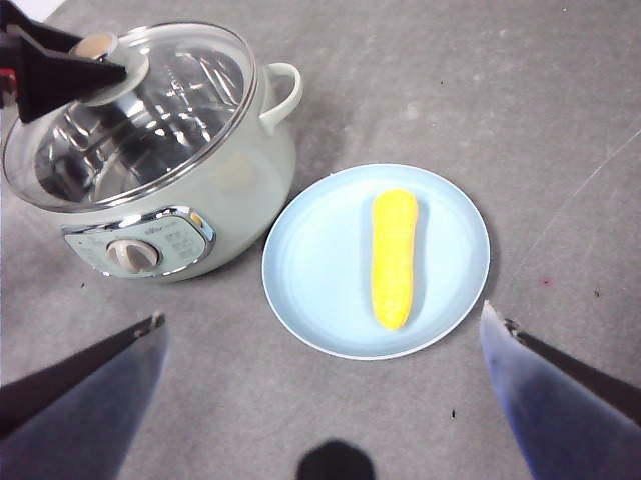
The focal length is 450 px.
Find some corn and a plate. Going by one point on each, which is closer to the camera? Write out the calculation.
Corn: at (394, 258), depth ~ 37.5 cm
Plate: at (310, 270), depth ~ 42.3 cm
Depths: 37.5 < 42.3
Closer to the camera: corn
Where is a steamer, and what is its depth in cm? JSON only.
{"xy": [230, 170], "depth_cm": 37.1}
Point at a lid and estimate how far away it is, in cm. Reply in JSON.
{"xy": [130, 110], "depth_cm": 48.4}
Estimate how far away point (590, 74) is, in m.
0.488
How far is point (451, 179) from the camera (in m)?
0.454
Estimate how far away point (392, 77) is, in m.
0.560
